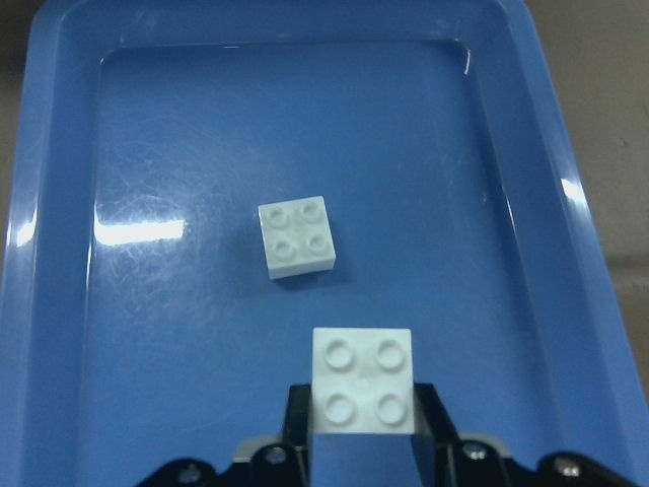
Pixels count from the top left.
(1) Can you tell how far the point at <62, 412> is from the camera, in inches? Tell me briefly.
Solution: From the lens, the point at <62, 412> is about 7.8 in away.
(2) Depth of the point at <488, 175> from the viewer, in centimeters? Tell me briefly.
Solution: The estimated depth of the point at <488, 175> from the camera is 26.0 cm.
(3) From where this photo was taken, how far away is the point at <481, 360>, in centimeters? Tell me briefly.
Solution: The distance between the lens and the point at <481, 360> is 22.6 cm.
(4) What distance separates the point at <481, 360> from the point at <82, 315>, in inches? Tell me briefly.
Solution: Between the point at <481, 360> and the point at <82, 315>, the distance is 7.4 in.
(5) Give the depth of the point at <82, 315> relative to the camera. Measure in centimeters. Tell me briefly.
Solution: From the lens, the point at <82, 315> is about 21.9 cm away.
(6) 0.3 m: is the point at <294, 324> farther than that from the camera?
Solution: nope
